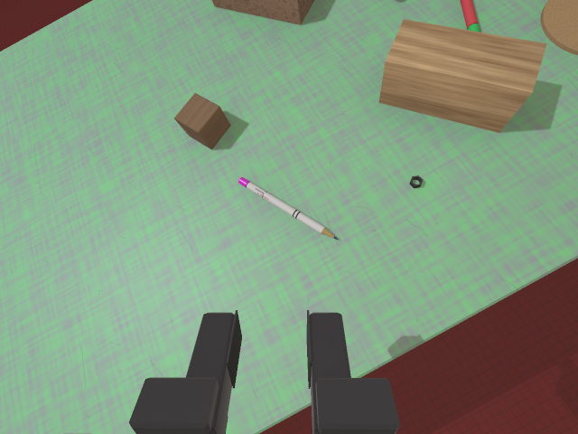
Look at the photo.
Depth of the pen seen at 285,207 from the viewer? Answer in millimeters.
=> 290 mm
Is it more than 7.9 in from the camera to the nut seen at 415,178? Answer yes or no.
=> yes
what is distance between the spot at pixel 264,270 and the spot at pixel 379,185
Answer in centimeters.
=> 13.2 cm
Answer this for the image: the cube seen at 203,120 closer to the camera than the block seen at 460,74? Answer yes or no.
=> no
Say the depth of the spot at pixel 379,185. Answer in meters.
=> 0.289 m
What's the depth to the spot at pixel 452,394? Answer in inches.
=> 34.9 in
